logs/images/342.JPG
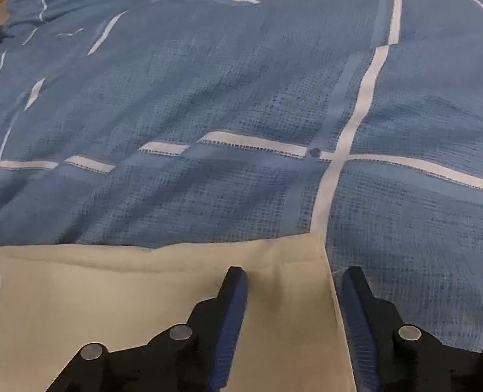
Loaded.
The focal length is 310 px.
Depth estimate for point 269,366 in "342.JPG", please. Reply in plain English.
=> Maybe 4.2 in.
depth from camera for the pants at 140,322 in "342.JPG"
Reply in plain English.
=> Its depth is about 5.0 in.
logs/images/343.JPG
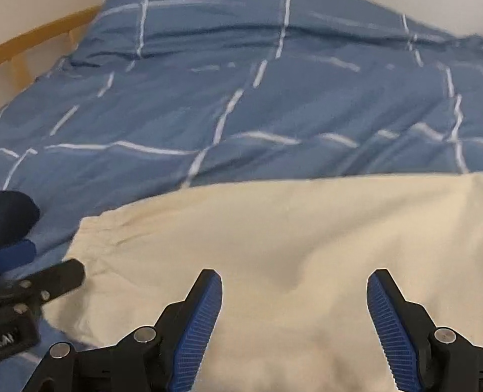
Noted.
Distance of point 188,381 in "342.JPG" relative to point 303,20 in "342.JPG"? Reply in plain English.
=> Roughly 9.3 in in a straight line.
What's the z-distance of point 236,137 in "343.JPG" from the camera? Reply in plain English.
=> Estimated at 13.5 in.
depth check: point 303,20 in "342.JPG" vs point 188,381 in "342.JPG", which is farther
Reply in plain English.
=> Point 303,20 in "342.JPG" lies farther out.
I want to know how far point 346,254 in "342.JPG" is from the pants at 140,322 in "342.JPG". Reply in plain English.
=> Close to 3.9 in.
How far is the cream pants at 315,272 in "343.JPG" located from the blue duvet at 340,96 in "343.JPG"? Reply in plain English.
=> 9.9 in
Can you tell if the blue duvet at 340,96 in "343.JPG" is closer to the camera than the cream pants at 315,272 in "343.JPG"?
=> no
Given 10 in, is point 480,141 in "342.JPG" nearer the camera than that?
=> yes
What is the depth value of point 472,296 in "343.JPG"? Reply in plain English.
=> 6.7 in, roughly.
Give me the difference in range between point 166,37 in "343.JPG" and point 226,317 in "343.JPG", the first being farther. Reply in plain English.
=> Approximately 17.9 in.
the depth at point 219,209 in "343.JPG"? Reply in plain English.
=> Approximately 10.5 in.
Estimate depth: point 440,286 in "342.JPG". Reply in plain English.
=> Around 4.5 in.
